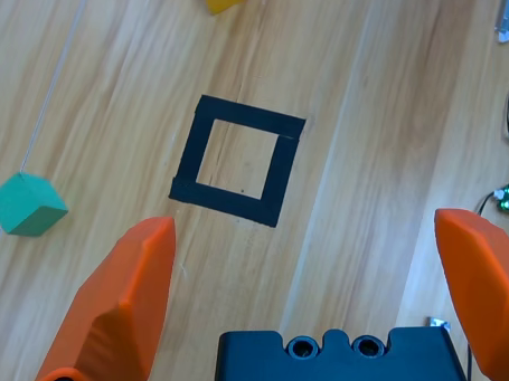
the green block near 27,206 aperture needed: 2.2 in
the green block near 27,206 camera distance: 14.8 in
